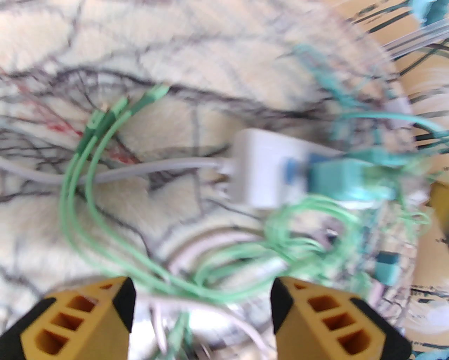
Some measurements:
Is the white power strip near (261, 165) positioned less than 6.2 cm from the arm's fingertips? no
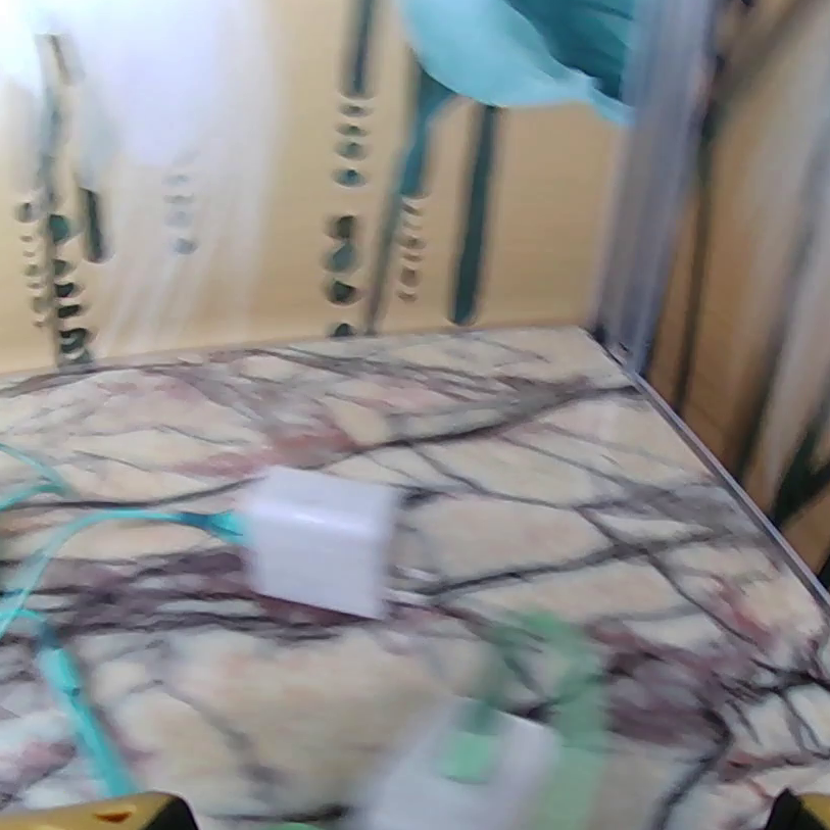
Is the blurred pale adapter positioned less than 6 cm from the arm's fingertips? yes
